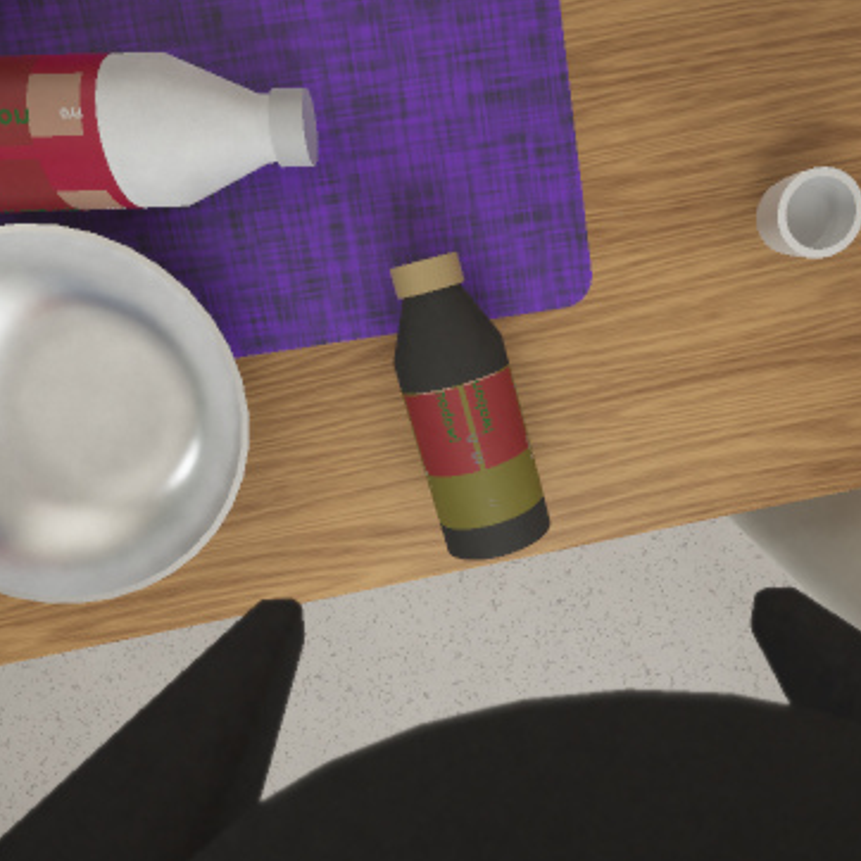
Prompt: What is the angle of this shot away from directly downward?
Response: 14°

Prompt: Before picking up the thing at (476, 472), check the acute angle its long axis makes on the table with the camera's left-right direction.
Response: 74°

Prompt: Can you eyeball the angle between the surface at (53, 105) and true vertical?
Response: 80°

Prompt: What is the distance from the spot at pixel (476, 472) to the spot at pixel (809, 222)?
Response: 8 inches

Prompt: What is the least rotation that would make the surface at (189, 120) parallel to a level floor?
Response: 25°

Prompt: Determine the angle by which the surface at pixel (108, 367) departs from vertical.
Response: 90°

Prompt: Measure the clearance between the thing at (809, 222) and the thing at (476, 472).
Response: 5 inches

